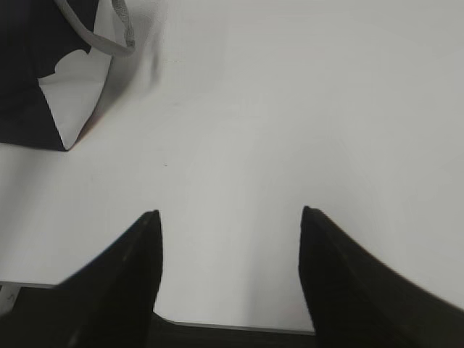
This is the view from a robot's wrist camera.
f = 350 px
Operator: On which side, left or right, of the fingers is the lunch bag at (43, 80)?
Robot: Left
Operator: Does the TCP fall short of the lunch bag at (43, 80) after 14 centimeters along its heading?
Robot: Yep
